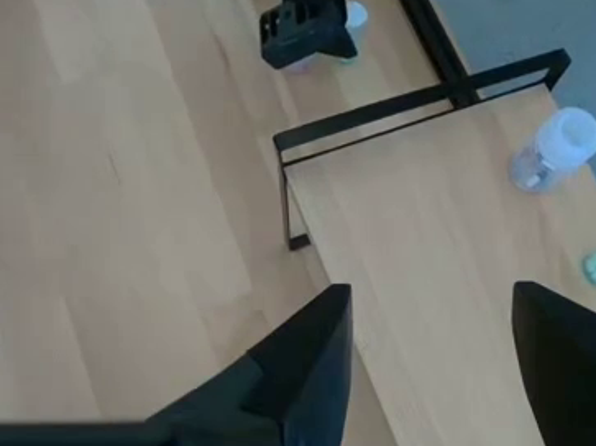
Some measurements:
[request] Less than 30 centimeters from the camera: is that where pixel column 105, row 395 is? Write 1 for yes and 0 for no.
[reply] 0
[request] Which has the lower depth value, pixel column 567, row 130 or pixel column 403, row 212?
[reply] pixel column 567, row 130
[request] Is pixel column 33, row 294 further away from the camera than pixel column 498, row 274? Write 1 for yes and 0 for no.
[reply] 1
